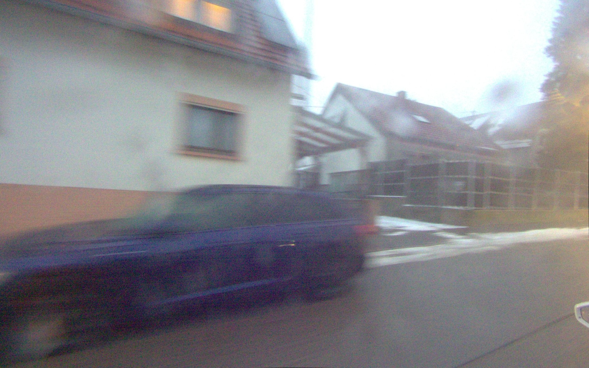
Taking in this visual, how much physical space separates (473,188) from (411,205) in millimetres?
2496

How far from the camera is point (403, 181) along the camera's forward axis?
1410cm

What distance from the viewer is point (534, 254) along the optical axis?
682cm

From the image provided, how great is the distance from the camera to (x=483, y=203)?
471 inches

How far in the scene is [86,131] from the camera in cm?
627

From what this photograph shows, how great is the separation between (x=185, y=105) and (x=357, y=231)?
5.49m

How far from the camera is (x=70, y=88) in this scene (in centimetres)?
614

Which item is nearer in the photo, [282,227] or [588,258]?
[282,227]

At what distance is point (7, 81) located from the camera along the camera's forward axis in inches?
224

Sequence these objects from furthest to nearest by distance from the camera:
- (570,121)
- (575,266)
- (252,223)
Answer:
1. (570,121)
2. (575,266)
3. (252,223)

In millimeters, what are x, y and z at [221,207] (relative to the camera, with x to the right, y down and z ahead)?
(-808, 219, 3241)

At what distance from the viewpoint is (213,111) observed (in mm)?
7725

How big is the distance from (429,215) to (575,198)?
948 centimetres

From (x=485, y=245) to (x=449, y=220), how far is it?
3.97 meters

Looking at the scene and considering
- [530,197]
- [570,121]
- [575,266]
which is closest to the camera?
[575,266]

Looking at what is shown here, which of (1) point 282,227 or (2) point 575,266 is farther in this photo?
(2) point 575,266

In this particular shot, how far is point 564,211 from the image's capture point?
48.8 feet

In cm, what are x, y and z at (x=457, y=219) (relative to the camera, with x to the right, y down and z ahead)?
(614, 122, 1154)

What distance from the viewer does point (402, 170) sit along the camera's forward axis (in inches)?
556

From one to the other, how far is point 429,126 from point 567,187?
299 inches

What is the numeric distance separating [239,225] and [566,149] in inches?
961

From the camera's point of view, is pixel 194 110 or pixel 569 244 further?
pixel 569 244

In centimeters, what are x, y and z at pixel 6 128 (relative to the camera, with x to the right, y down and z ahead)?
(-546, -105, 568)
